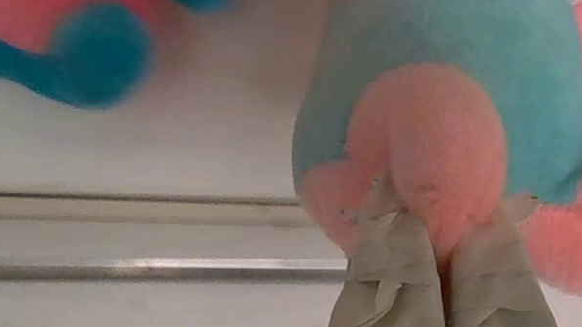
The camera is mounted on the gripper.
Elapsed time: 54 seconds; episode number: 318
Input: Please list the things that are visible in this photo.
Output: Soft teal and pink objects, gripper fingers, metallic strip
Input: i need the depth for the pink toy near (460, 16)
I need it in mm.
Output: 154
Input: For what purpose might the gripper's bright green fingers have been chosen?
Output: The gripper's fingers are not bright green but beige-grey.
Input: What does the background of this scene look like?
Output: A pale, whitish surface with horizontal strips
Input: Tell me which of the spot at (155, 265) and the spot at (575, 235) is more distant from the lens.
Output: spot at (155, 265)
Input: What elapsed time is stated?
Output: The stated elapsed time is 54 seconds.
